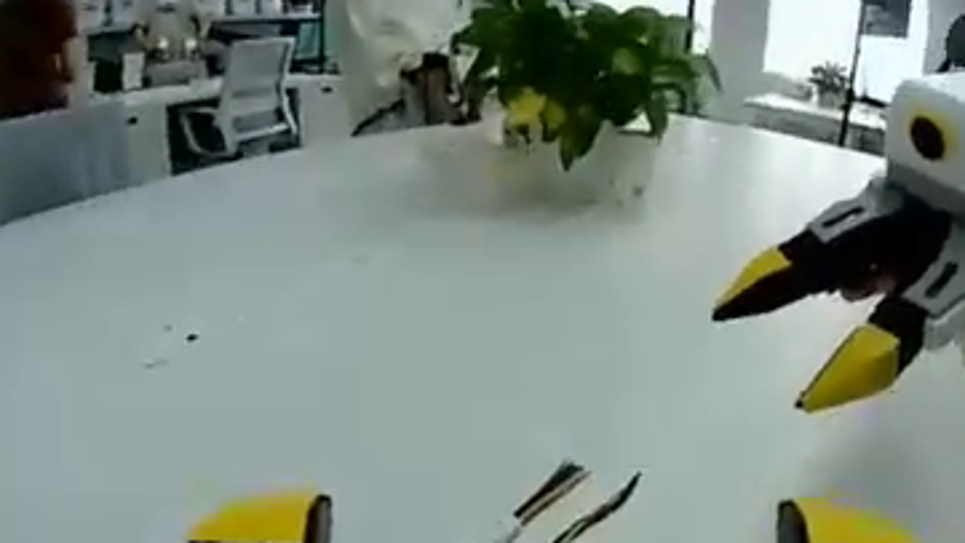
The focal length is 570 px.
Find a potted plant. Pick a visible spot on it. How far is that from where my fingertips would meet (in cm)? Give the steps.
Where the fingertips would meet: pixel (554, 459), depth ≈ 12.4 cm
Potted plant: pixel (589, 78), depth ≈ 72.8 cm
Forward = object depth - fingertip depth = 72.8 - 12.4 = 60.4 cm
Right of the fingertips ≈ 3.5 cm
Down from the fingertips ≈ -26.6 cm
Distance = √(forward² + right² + down²) = √(60.4² + 3.5² + (-26.6)²) = 66.1 cm
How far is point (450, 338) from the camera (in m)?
0.453
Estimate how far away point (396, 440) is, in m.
0.331
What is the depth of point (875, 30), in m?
2.574
